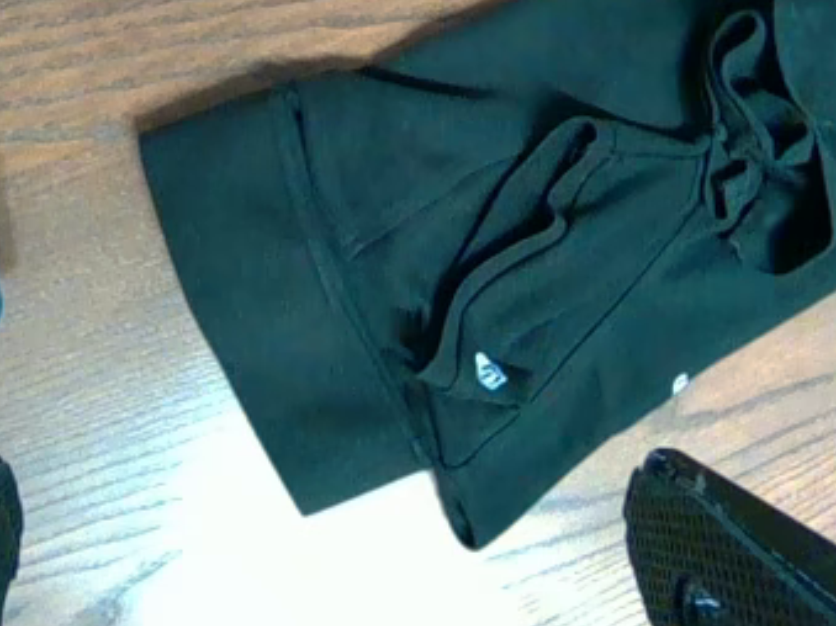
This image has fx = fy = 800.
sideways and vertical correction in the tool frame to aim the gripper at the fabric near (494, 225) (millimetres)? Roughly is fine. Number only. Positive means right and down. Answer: [78, 98]
